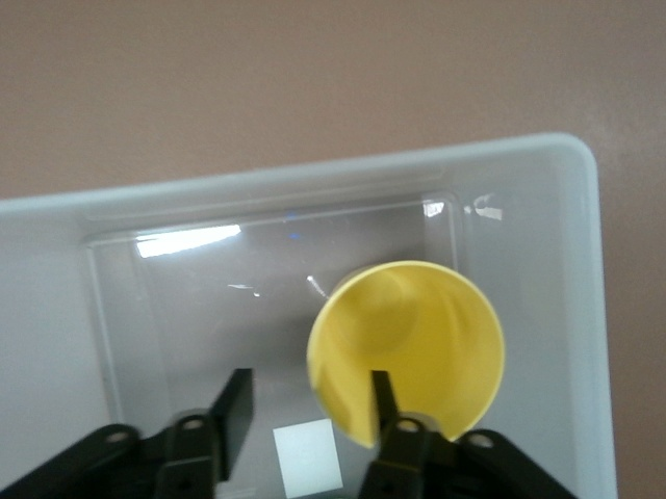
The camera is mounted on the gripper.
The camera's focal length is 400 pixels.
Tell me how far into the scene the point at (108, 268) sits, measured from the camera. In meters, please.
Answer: ~0.226 m
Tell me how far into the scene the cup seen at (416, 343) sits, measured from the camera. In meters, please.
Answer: ~0.221 m
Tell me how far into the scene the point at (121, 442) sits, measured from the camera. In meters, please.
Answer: ~0.105 m
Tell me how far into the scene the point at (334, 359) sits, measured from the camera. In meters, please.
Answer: ~0.197 m
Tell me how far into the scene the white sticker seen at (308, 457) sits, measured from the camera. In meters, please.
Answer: ~0.244 m
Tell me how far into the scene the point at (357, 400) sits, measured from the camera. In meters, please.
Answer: ~0.179 m
